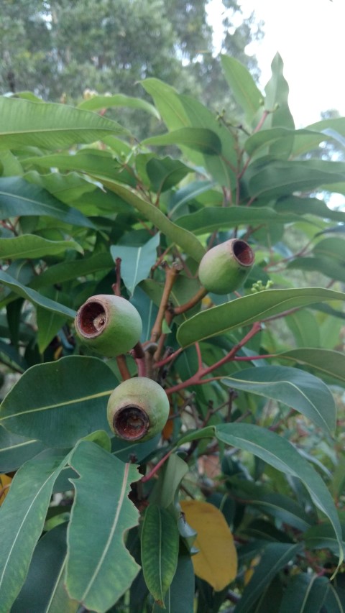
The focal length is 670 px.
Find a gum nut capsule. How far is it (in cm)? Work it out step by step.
Pixel: (108, 325)
Opposite edges: (77, 311), (139, 338)
Size in the image = sqrt((139 - 77)**2 + (338 - 311)**2) = 68 px
True size ~ 2.8 cm
Depth = focal length * true size / size in the image = 670 * 2.8 / 68 = 27.6 cm
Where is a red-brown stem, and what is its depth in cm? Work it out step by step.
Pixel: (217, 364)
Opposite edges: (167, 393), (260, 328)
Size in the image = sqrt((260 - 167)**2 + (393 - 328)**2) = 113 px
True size ~ 5.5 cm
Depth = focal length * true size / size in the image = 670 * 5.5 / 113 = 32.6 cm
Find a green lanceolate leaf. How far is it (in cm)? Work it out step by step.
Pixel: (232, 218)
Opposite edges: (176, 222), (308, 220)
Size in the image = sqrt((308 - 176)**2 + (222 - 220)**2) = 132 px
True size ~ 7.6 cm
Depth = focal length * true size / size in the image = 670 * 7.6 / 132 = 38.6 cm
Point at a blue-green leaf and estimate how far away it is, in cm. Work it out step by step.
Pixel: (136, 261)
Opposite edges: (123, 282), (157, 233)
Size in the image = sqrt((157 - 123)**2 + (282 - 233)**2) = 60 px
True size ~ 3.1 cm
Depth = focal length * true size / size in the image = 670 * 3.1 / 60 = 34.6 cm
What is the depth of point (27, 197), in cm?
38.0
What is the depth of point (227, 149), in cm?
44.3
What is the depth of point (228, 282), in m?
0.313
